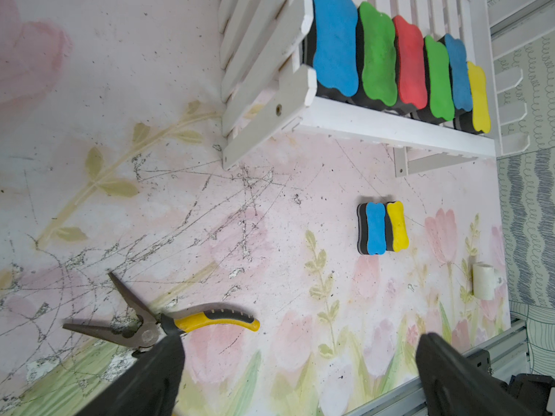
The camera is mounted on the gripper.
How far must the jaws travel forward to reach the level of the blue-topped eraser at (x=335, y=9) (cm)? 14.7
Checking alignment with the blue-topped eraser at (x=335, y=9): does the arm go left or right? right
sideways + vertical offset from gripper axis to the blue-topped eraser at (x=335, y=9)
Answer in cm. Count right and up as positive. [2.4, 12.5]
